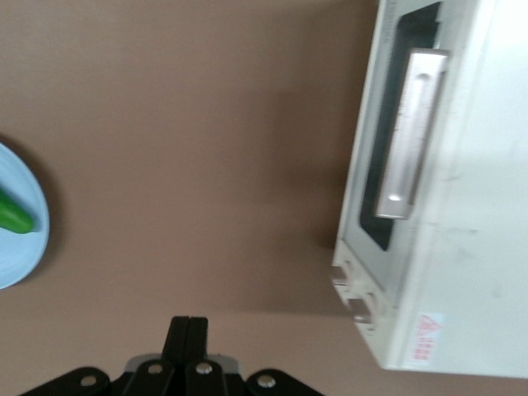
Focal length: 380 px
Q: Give me the width of the handle at 426,63, please. I need it in cm.
A: 2.6
Q: distance from camera to the handle at 426,63? I need it in cm.
A: 27.8
Q: Could you tell me how long the handle at 426,63 is in the real world? I need it in cm.
A: 13.2
